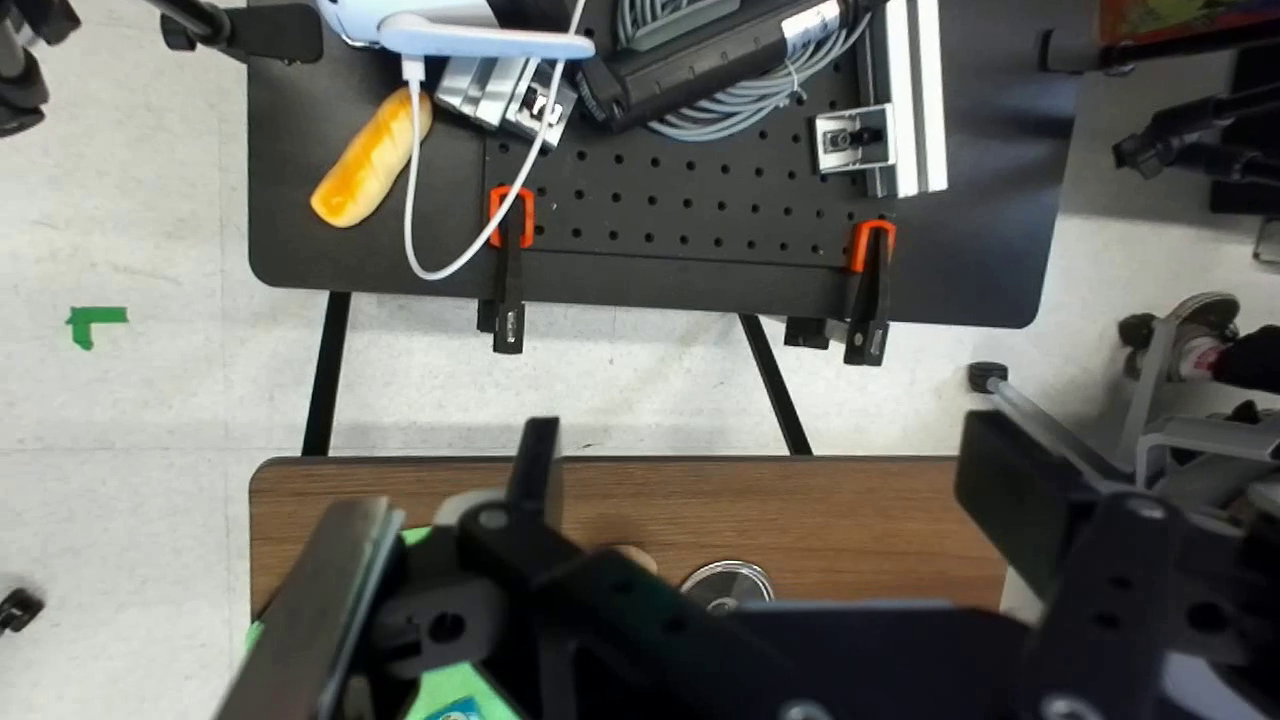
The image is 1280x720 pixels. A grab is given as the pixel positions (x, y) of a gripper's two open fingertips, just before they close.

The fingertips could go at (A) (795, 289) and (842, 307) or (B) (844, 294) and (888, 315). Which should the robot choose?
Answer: B

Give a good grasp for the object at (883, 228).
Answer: [[832, 306], [895, 312]]

